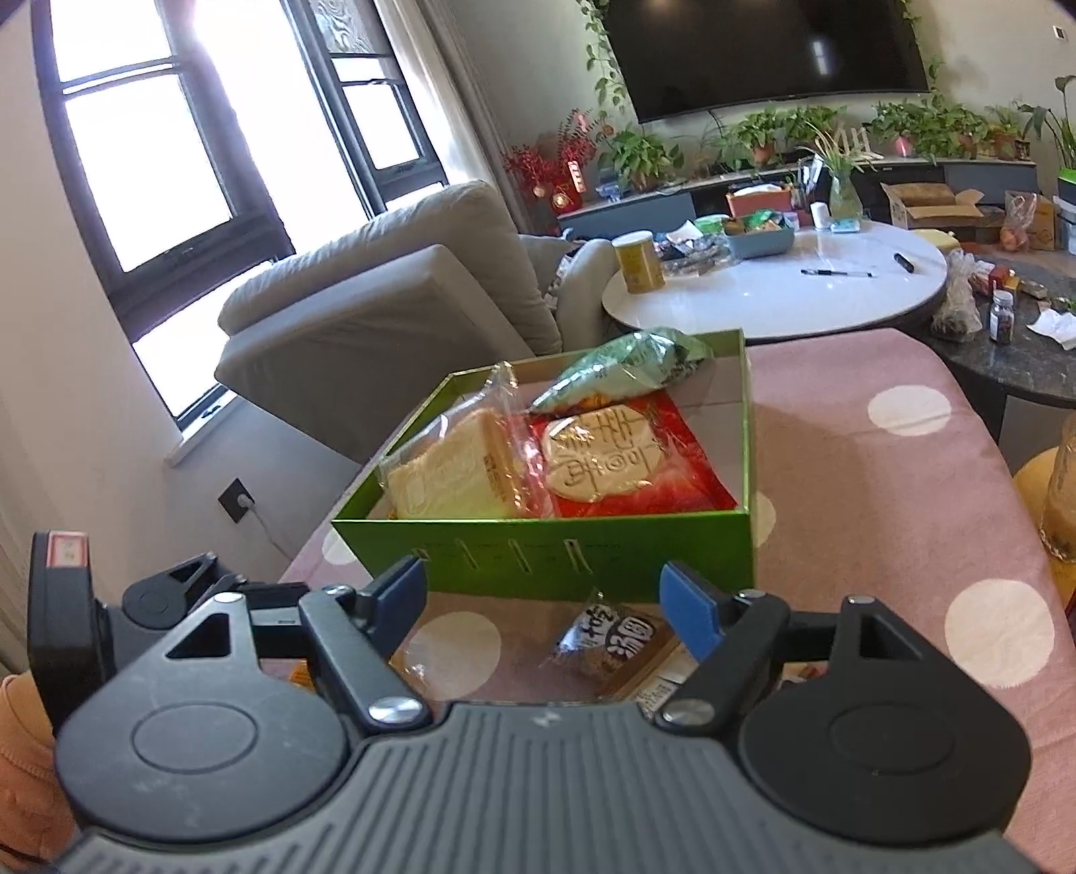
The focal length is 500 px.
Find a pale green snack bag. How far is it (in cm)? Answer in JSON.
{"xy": [633, 365], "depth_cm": 33.9}
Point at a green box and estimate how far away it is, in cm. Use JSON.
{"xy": [551, 559], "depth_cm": 27.4}
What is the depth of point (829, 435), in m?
0.327
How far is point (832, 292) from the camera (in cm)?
72.2
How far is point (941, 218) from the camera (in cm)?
142.3
